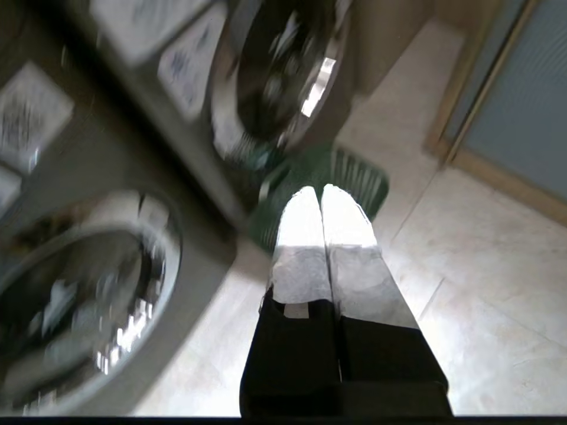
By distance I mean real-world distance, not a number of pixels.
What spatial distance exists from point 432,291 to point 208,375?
79.9 centimetres

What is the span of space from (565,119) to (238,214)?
0.88 m

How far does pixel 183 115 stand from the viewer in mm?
697

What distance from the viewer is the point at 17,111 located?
0.47 metres

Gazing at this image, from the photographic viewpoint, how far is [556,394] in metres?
1.14

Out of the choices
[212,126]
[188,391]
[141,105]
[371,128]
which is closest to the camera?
[141,105]

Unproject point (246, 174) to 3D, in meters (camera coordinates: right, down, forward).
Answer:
(-0.098, -0.100, 1.010)

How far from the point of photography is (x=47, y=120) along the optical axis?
50.8cm

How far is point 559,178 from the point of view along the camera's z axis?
1.10 metres

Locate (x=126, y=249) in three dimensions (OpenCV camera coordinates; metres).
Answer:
(-0.318, 0.076, 0.780)

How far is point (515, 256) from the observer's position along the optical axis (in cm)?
130.5

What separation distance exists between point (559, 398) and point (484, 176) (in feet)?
2.39

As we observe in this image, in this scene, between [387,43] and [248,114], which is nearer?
[248,114]

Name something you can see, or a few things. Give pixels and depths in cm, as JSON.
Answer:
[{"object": "laundry basket", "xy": [360, 176], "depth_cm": 123.3}, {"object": "tiled floor", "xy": [511, 307], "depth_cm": 124.5}]

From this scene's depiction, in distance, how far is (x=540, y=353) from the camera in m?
1.18

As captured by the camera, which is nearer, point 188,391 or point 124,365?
point 124,365

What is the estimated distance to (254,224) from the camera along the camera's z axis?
110.6 cm

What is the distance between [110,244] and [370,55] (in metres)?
1.12
